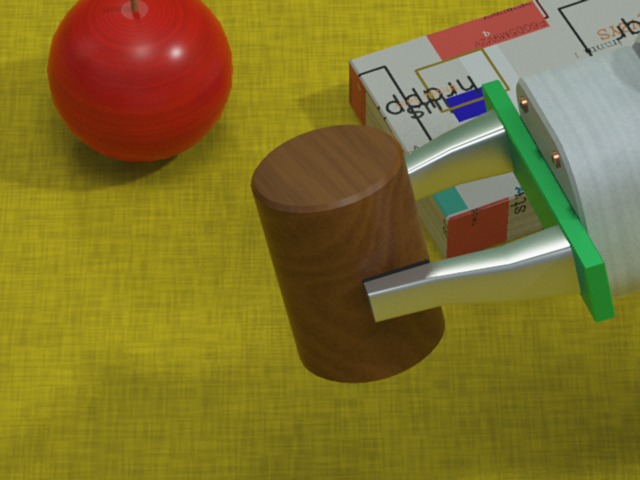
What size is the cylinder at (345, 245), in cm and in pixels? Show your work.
Physical span ~ 7.4 cm
Opposite edges: (317, 129), (379, 379)
Apparent span = sqrt((379 - 317)**2 + (379 - 129)**2) = 258 px
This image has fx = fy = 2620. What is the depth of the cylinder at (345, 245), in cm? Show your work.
Depth = focal length * physical span / apparent span = 2620 * 7.4 / 258 = 75.1 cm
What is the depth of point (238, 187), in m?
0.970
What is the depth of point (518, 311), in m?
0.931
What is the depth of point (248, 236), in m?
0.955
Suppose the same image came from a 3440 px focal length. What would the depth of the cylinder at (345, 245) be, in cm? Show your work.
Depth = focal length * physical span / apparent span = 3440 * 7.4 / 258 = 98.7 cm
